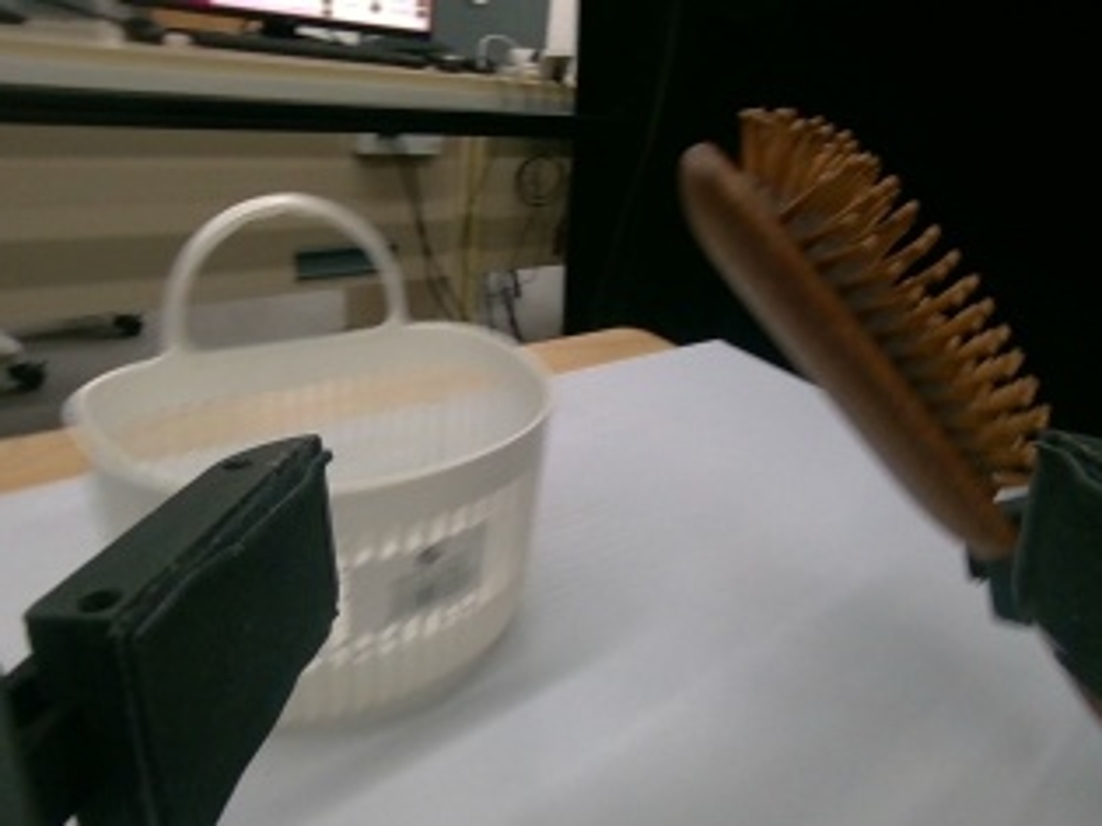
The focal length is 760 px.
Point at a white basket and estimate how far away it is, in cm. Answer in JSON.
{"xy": [379, 509], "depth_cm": 22.5}
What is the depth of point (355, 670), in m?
0.253
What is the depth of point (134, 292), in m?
1.307
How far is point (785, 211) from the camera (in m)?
0.175
